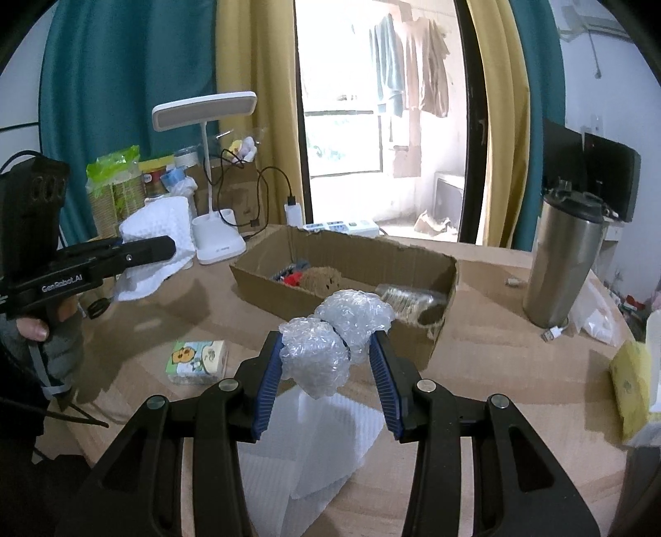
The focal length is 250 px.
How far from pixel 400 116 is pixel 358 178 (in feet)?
3.33

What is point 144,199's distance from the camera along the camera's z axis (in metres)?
0.43

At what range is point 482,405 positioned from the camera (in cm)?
6.5

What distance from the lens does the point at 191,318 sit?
0.32 meters

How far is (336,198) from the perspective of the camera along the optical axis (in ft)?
7.73

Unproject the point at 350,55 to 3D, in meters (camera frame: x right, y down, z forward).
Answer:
(0.180, -1.583, 1.381)

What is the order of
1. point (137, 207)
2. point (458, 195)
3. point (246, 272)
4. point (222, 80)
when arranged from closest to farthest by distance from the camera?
1. point (246, 272)
2. point (137, 207)
3. point (222, 80)
4. point (458, 195)

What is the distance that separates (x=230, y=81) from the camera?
1.577ft

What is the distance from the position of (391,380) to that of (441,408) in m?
0.02

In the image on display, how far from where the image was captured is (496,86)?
55.1cm

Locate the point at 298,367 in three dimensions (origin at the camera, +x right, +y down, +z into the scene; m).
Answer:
(-0.013, 0.045, 0.112)

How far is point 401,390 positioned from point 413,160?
2.56 metres

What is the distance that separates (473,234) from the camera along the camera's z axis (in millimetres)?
1163

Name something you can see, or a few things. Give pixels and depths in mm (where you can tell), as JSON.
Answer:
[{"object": "brown plush toy", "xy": [322, 279], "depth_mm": 287}, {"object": "cardboard box", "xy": [343, 264]}, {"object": "steel tumbler", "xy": [562, 264]}, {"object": "tissue pack", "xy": [198, 362], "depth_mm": 223}, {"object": "white desk lamp", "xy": [215, 236], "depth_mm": 477}, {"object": "yellow pack", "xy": [628, 393]}]

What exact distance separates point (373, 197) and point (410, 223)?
1.509ft

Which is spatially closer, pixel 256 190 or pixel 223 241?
pixel 223 241

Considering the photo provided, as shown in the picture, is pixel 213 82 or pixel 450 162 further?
pixel 450 162

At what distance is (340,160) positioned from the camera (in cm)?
226.9
